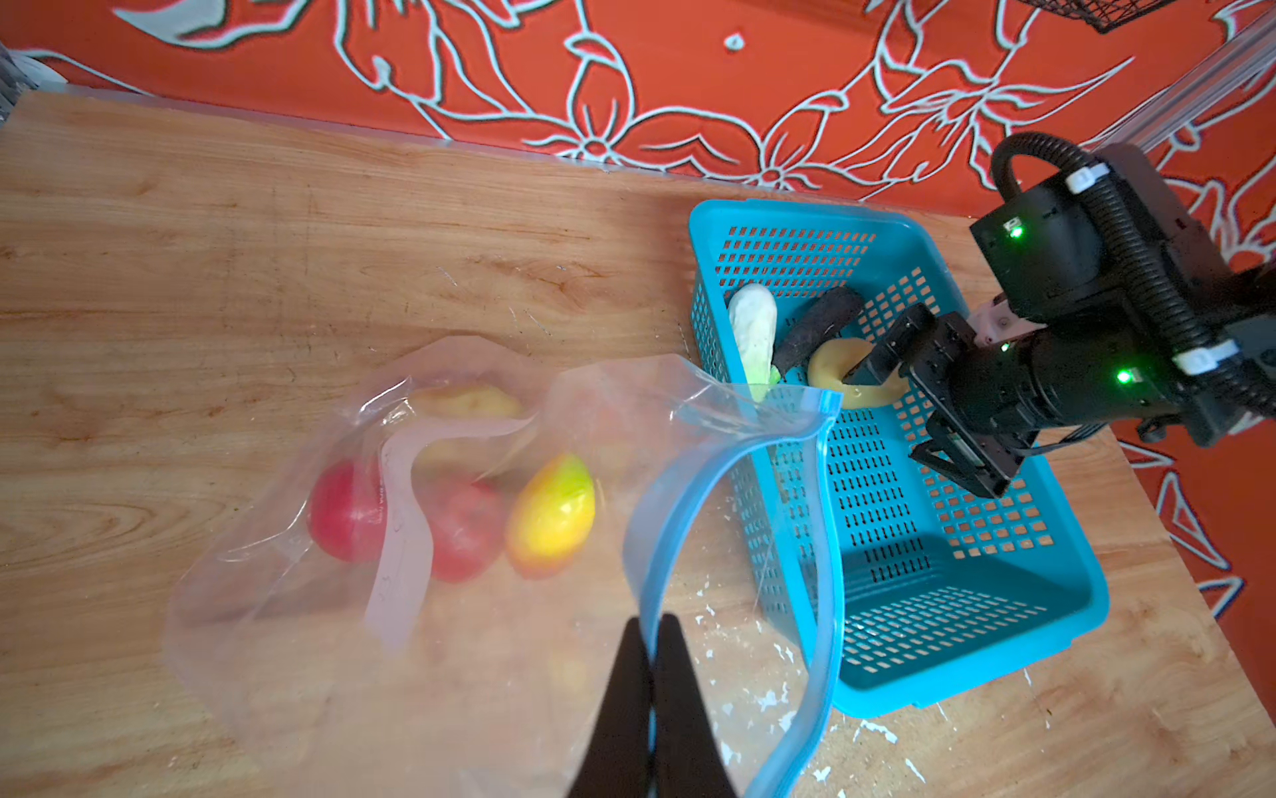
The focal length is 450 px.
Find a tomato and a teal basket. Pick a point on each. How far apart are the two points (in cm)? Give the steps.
Tomato: pixel (347, 494), depth ~ 26.5 cm
Teal basket: pixel (977, 588), depth ~ 37.5 cm
Difference in the image plane ~ 46.5 cm
Depth difference = 37.5 - 26.5 = 11.0 cm
Straight-line distance = sqrt(difference in the image plane**2 + depth difference**2) = sqrt(46.5**2 + 11.0**2) = 47.8 cm
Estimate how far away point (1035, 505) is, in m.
0.364
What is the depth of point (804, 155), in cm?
57.1
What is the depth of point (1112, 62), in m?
0.516
